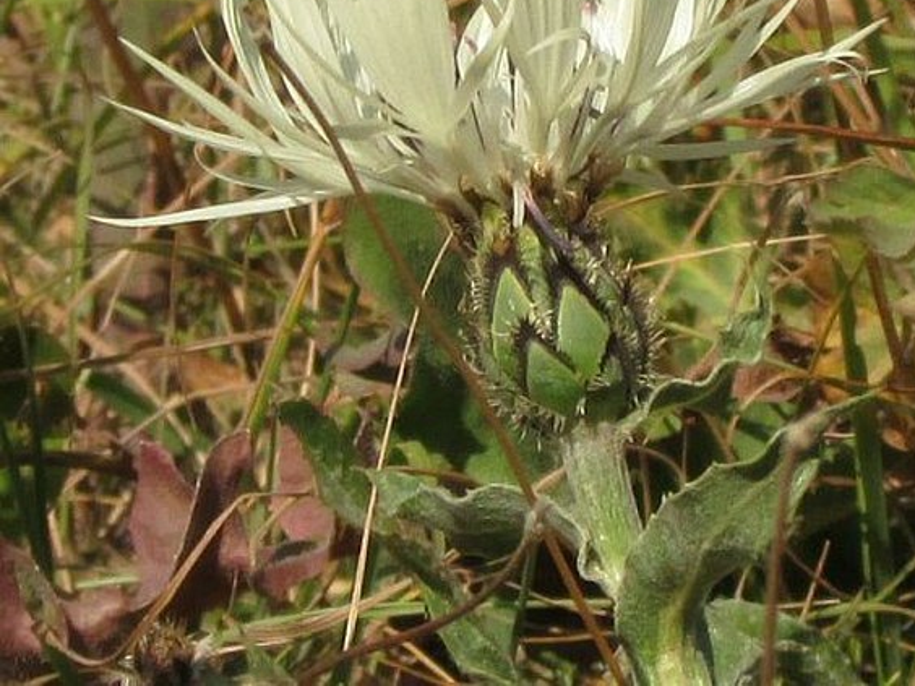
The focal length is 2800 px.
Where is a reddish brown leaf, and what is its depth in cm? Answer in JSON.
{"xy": [189, 526], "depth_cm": 23.2}
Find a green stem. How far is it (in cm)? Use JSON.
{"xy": [601, 501], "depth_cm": 20.6}
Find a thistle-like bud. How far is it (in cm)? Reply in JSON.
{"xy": [557, 323], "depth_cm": 20.1}
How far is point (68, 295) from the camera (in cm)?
30.6
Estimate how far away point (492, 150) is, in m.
0.205
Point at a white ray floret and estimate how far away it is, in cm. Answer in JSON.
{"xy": [521, 47], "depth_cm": 19.9}
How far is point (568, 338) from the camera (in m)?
0.201
